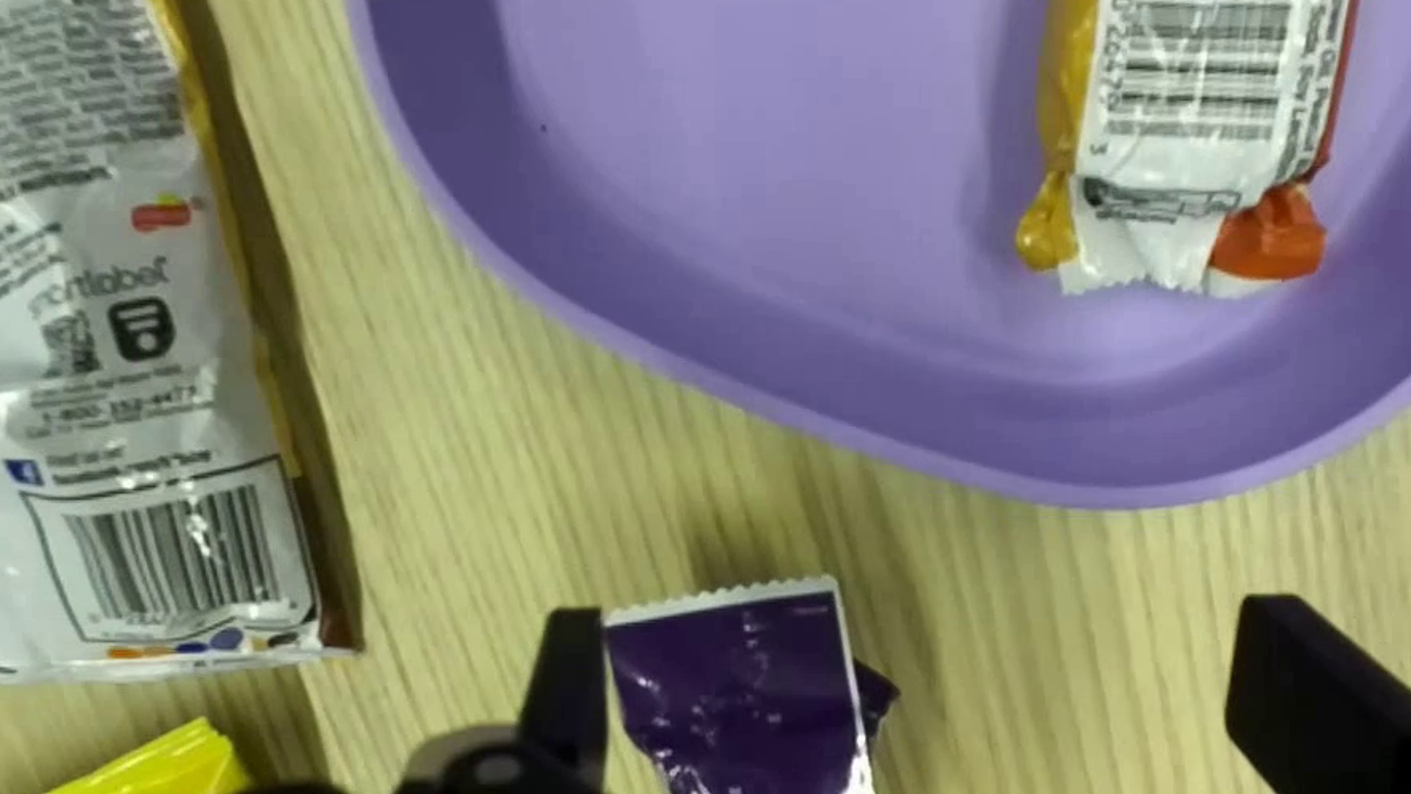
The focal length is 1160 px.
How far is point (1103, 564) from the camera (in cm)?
21.6
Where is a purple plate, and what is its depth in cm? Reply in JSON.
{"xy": [714, 134], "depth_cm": 20.1}
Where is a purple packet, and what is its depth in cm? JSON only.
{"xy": [735, 682], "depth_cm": 19.6}
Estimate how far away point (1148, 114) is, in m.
0.168
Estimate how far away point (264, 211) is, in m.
0.211
